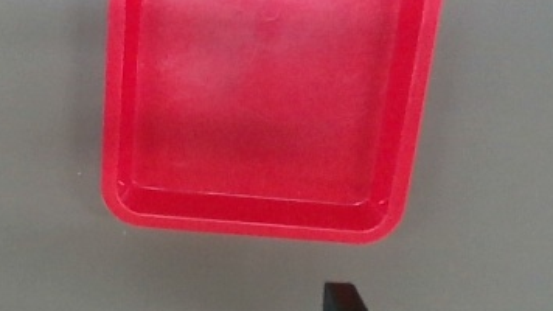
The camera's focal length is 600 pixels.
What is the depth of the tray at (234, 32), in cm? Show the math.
Physical size: about 26.2 cm
Edge pixels: (109, 22), (433, 48)
Size in pixels = sqrt((433 - 109)^2 + (48 - 22)^2) = 325 px
Depth = focal length * physical size / size in pixels = 600 * 26.2 / 325 = 48.4 cm
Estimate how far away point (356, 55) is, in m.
0.51
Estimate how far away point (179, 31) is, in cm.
51.3
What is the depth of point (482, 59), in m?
0.51
